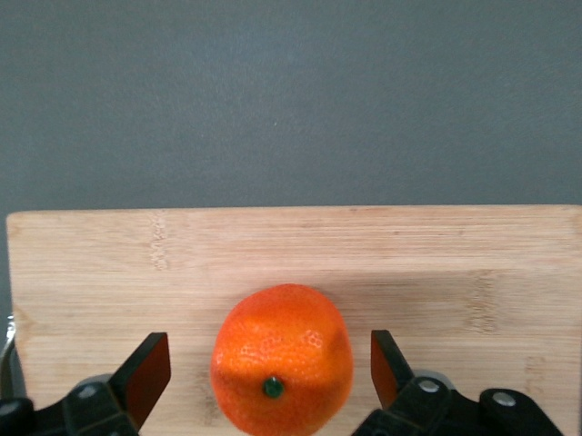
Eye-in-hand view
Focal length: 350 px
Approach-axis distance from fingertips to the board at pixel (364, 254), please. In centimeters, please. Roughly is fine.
4cm.
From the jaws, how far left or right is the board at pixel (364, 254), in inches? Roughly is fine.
2in to the right.
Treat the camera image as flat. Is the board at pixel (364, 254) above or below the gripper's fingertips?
Above.
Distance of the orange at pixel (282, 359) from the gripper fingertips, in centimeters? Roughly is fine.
2cm.
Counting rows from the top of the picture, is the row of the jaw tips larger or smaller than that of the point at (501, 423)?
Smaller.
